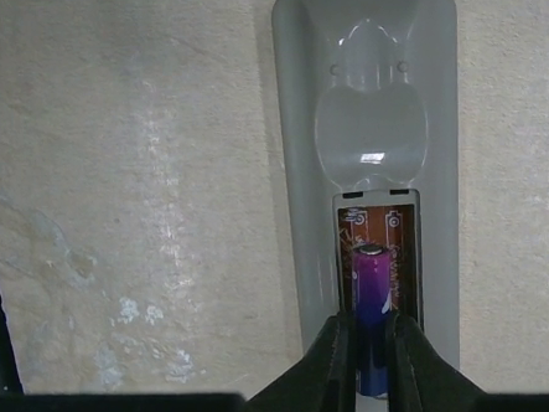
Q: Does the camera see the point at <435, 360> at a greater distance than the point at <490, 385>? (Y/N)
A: N
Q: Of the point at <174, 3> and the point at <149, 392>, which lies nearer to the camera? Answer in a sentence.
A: From the camera's viewpoint, the closer of the point at <174, 3> and the point at <149, 392> is the point at <174, 3>.
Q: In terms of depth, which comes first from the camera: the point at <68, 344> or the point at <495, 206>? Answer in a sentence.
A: Between the point at <68, 344> and the point at <495, 206>, the one more in the foreground is the point at <495, 206>.
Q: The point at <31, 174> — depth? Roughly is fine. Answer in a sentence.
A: From where the picture was taken, the point at <31, 174> is about 177 mm away.
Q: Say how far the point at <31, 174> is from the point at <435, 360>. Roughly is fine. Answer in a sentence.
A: Between the point at <31, 174> and the point at <435, 360>, the distance is 135 mm.
